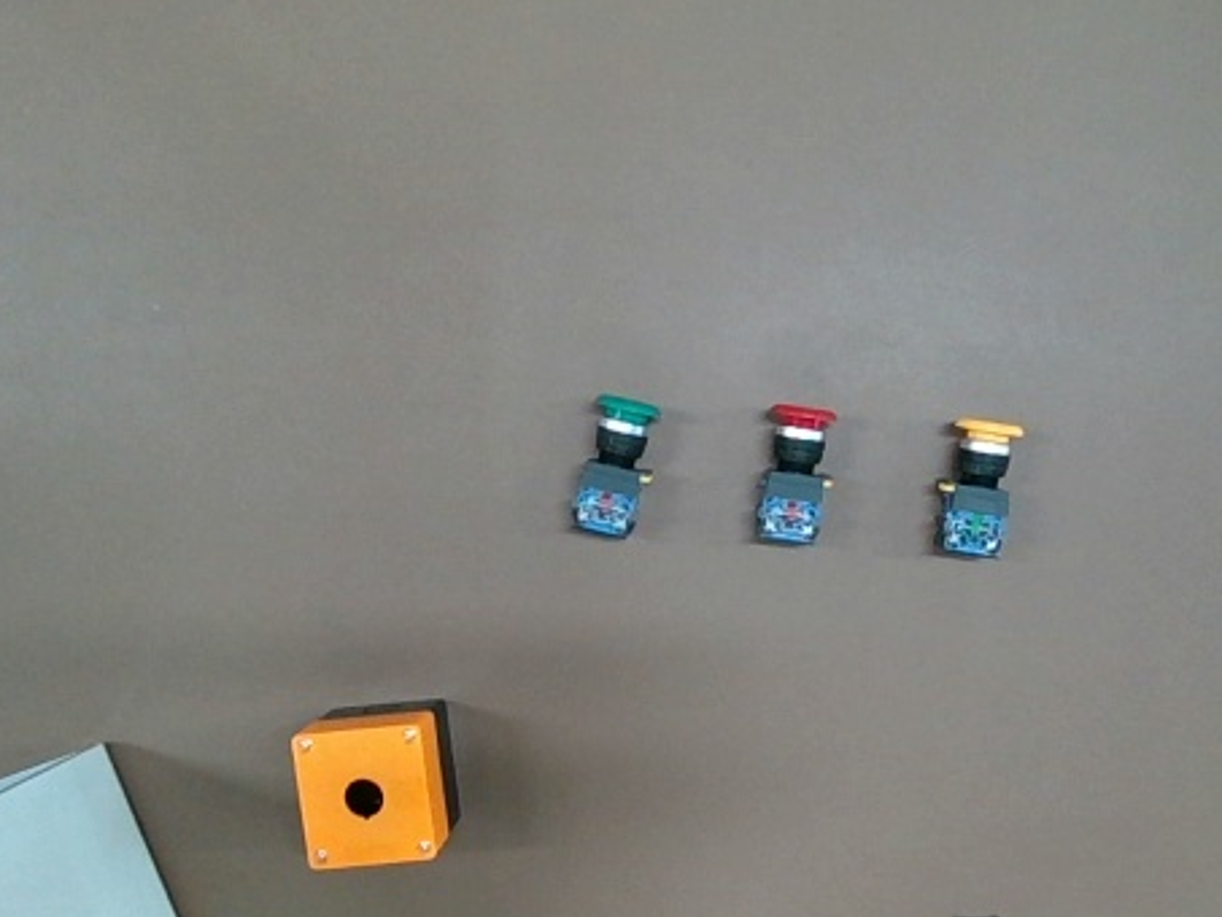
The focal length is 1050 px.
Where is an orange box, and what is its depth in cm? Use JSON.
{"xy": [373, 770], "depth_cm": 57.7}
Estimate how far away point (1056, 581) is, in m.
0.63
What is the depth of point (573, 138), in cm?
60.1
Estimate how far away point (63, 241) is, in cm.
60.4
